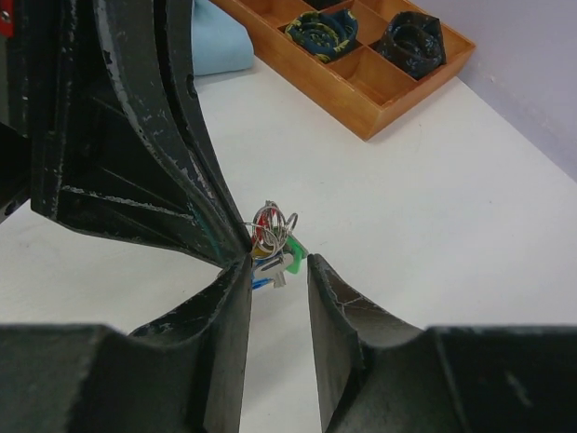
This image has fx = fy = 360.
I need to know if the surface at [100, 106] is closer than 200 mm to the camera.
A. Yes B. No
A
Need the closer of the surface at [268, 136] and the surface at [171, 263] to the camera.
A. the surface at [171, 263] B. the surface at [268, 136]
A
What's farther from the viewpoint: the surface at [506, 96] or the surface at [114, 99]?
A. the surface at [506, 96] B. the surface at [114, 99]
A
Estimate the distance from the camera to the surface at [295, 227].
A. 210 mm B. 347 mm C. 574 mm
B
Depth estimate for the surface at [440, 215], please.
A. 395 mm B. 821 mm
A
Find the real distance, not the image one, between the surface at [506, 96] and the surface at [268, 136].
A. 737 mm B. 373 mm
B
